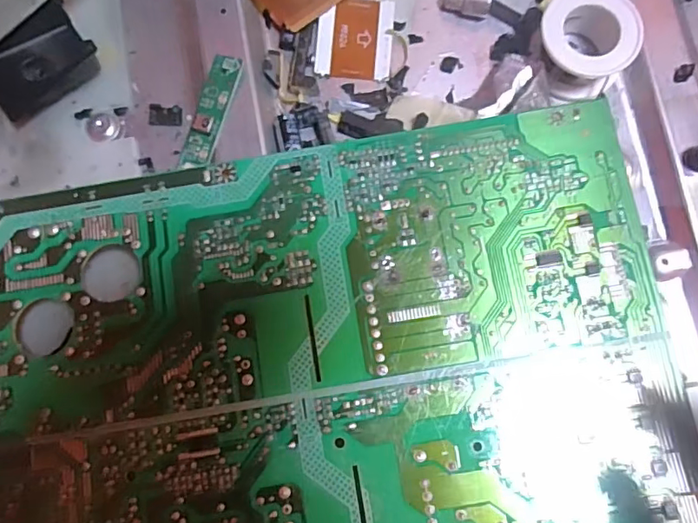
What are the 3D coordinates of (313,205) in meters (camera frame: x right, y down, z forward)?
(-0.014, -0.023, 0.219)

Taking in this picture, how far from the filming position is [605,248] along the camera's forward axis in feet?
0.696

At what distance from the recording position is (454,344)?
0.205m

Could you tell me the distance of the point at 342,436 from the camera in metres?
0.198

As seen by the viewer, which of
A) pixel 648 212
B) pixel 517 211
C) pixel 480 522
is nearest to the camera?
pixel 480 522

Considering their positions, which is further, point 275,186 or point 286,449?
point 275,186

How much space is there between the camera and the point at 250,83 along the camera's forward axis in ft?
0.793

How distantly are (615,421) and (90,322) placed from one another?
20.7cm

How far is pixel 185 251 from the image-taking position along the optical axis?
21.6 cm

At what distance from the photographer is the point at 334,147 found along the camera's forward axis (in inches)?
8.84

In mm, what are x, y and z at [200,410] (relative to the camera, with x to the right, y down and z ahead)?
(-58, 58, 202)

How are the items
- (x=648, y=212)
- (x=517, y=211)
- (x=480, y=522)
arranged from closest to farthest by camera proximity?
(x=480, y=522) < (x=517, y=211) < (x=648, y=212)

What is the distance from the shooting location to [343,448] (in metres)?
0.198

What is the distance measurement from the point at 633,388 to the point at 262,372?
14.2 cm

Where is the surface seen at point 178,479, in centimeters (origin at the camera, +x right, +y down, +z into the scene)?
(-6.5, 8.3, 19.6)

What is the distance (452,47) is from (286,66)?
79mm

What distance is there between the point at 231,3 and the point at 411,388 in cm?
19.1

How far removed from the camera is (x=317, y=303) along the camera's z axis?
0.210 m

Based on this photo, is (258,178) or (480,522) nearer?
(480,522)

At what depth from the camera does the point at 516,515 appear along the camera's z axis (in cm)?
19.1

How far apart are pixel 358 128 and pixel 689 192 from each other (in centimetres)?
15.0

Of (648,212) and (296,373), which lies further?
(648,212)

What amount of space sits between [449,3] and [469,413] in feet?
0.614
